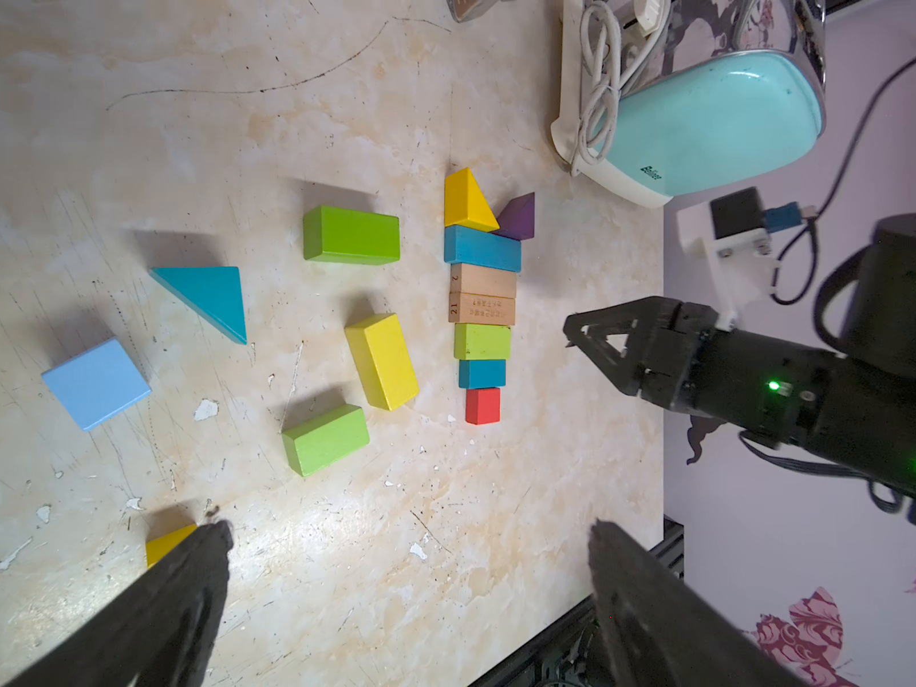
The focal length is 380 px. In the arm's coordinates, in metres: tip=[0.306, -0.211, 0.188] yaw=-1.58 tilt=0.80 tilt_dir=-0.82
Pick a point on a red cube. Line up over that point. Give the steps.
Red cube: pixel (484, 399)
Where the gripper would land: (230, 429)
Gap right in the image ~ 0.211 m
Gap up in the image ~ 0.003 m
Image right, in the arm's axes = (cos(yaw), sin(yaw)) = (cos(-1.58), sin(-1.58)) = (-0.009, -1.000)
Image up, in the arm's axes = (-sin(yaw), cos(yaw)) = (1.000, -0.009)
Move = gap right * image right + gap up * image up = 0.211 * (-0.009, -1.000) + 0.003 * (1.000, -0.009) = (0.001, -0.211) m
Goal = tip + move = (0.306, -0.211) + (0.001, -0.211) = (0.307, -0.422) m
Length of the move = sqrt(0.001**2 + (-0.211)**2) = 0.211 m
Lined up already (within 0.02 m)? 0.211 >= 0.02, so no
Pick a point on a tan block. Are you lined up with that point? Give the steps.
Tan block: pixel (472, 308)
Where the gripper would land: (230, 429)
Gap right in the image ~ 0.195 m
Gap up in the image ~ 0.079 m
Image right, in the arm's axes = (cos(yaw), sin(yaw)) = (cos(-1.58), sin(-1.58)) = (-0.009, -1.000)
Image up, in the arm's axes = (-sin(yaw), cos(yaw)) = (1.000, -0.009)
Move = gap right * image right + gap up * image up = 0.195 * (-0.009, -1.000) + 0.079 * (1.000, -0.009) = (0.077, -0.196) m
Goal = tip + move = (0.306, -0.211) + (0.077, -0.196) = (0.383, -0.407) m
Length of the move = sqrt(0.077**2 + (-0.196)**2) = 0.211 m
Lined up (within 0.02 m)? 0.211 >= 0.02, so no
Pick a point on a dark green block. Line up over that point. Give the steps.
Dark green block: pixel (342, 235)
Where the gripper would land: (230, 429)
Gap right in the image ~ 0.058 m
Gap up in the image ~ 0.116 m
Image right, in the arm's axes = (cos(yaw), sin(yaw)) = (cos(-1.58), sin(-1.58)) = (-0.009, -1.000)
Image up, in the arm's axes = (-sin(yaw), cos(yaw)) = (1.000, -0.009)
Move = gap right * image right + gap up * image up = 0.058 * (-0.009, -1.000) + 0.116 * (1.000, -0.009) = (0.115, -0.059) m
Goal = tip + move = (0.306, -0.211) + (0.115, -0.059) = (0.421, -0.270) m
Length of the move = sqrt(0.115**2 + (-0.059)**2) = 0.129 m
Lined up already (within 0.02 m)? 0.129 >= 0.02, so no
